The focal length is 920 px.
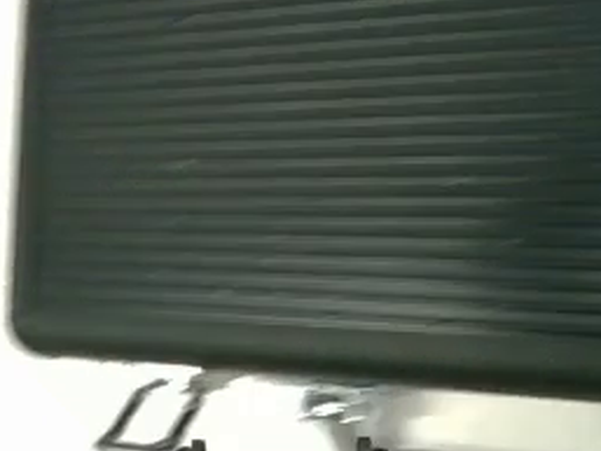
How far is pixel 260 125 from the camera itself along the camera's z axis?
0.811 ft

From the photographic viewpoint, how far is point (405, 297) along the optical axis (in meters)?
0.225

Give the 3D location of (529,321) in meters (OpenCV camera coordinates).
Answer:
(0.054, 0.023, 0.213)

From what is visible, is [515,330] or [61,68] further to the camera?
[61,68]

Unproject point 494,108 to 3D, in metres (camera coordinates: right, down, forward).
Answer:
(0.046, -0.027, 0.222)

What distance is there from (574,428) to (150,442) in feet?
0.480

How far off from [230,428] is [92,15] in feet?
0.456

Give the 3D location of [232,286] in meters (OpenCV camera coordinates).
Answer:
(-0.018, 0.017, 0.245)

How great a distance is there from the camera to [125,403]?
328 mm

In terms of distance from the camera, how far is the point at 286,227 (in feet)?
0.790

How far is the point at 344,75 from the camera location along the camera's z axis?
0.239 m

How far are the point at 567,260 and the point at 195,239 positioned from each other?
0.099 meters

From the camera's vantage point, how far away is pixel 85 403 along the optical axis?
0.336m

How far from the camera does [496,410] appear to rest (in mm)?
269

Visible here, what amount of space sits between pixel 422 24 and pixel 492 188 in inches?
1.75

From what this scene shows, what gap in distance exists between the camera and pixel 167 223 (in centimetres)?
25.5

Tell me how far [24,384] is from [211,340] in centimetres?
13.5

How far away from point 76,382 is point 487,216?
0.608 ft

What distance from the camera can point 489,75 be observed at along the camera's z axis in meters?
0.224
